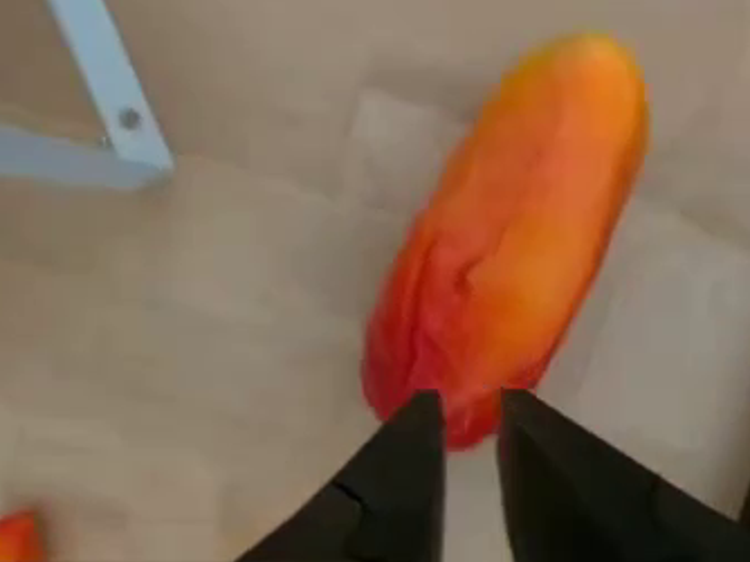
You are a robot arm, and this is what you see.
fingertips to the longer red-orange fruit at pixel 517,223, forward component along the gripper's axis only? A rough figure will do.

About 8 centimetres.

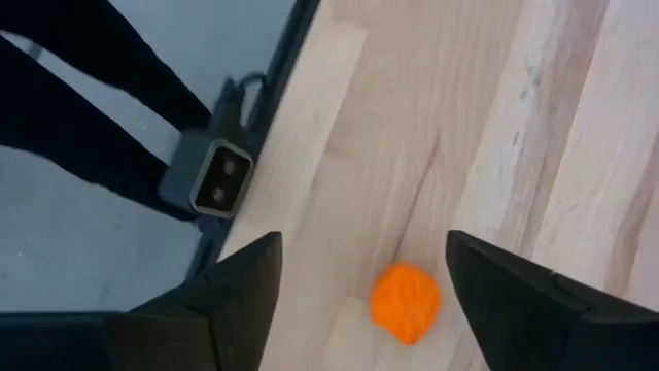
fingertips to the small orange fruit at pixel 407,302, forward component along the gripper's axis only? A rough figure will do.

About 4 centimetres.

